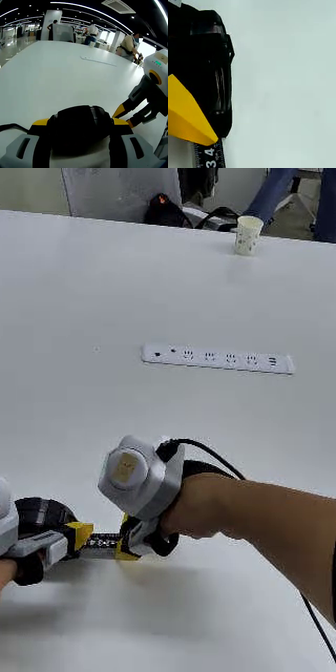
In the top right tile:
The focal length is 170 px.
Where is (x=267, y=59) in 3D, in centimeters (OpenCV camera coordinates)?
(2.0, -2.9, 19.6)

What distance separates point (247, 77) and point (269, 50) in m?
0.053

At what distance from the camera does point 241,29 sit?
22.3 centimetres

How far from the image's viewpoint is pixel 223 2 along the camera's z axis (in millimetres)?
282

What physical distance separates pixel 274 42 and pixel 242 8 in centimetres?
9.9

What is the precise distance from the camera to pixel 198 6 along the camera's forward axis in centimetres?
27.5

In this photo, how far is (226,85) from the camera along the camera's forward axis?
111mm

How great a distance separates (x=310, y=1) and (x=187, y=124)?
37.7 centimetres

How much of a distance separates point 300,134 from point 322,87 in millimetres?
69

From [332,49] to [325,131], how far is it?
13.6cm

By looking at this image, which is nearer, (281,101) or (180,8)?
(180,8)

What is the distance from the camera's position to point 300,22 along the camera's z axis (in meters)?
0.258

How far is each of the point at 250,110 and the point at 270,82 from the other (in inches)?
1.66

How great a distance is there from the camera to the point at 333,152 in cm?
14.4

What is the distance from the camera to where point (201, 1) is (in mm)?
286

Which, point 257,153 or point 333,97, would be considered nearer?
point 257,153

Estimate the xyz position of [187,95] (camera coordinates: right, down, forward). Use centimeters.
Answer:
(-3.6, 0.6, 8.7)

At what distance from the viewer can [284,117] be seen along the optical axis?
0.157 metres

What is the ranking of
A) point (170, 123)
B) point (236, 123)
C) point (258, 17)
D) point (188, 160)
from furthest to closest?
point (258, 17) → point (236, 123) → point (188, 160) → point (170, 123)

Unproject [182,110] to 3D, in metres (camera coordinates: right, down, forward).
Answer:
(-0.037, 0.014, 0.082)

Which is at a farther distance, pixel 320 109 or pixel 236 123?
pixel 320 109

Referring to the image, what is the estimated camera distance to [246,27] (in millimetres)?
227

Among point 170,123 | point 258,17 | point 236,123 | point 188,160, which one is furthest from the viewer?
point 258,17
